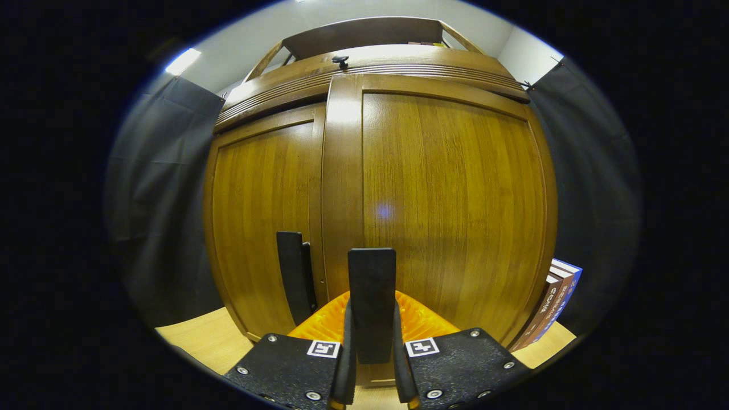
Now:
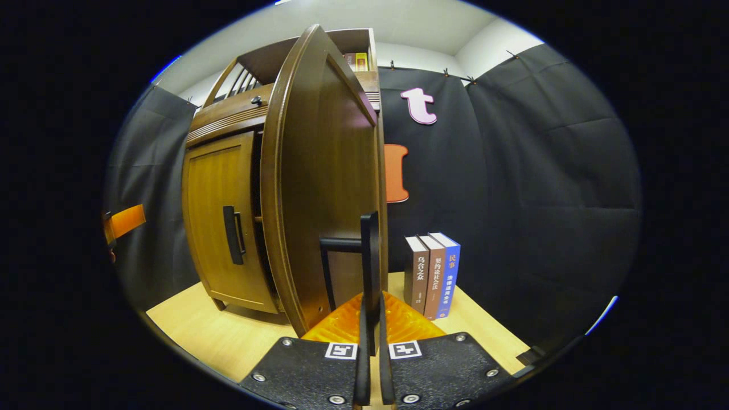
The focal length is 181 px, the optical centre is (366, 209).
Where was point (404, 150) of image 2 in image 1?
hidden
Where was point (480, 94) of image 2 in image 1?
[542, 100]
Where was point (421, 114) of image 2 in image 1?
hidden
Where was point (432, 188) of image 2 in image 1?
hidden
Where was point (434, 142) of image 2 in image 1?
hidden
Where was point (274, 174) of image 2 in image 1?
moved
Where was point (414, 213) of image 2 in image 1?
hidden
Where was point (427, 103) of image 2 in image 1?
hidden
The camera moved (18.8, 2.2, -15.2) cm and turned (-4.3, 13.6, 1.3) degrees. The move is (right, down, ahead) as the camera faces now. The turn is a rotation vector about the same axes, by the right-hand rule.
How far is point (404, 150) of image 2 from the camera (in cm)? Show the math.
Same point in image 1: hidden, so can't triangulate
Estimated depth ≈ 84.6 cm
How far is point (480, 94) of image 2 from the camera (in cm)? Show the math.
Same point in image 1: (542, 100)
Lens distortion: too large to triangulate
Estimated depth ≈ 77.7 cm
